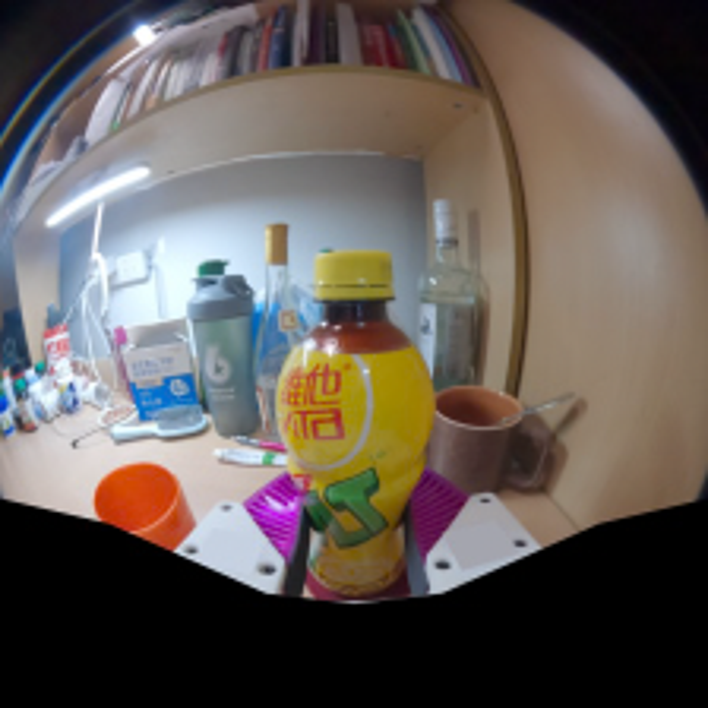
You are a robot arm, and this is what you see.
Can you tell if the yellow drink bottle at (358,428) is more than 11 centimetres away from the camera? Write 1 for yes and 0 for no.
0
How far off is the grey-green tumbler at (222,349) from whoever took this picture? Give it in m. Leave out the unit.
0.318
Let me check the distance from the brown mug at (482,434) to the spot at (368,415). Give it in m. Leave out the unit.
0.165
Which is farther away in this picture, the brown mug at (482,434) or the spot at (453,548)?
brown mug at (482,434)
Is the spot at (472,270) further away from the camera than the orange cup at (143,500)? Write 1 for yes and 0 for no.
1
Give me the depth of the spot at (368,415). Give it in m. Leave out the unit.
0.082
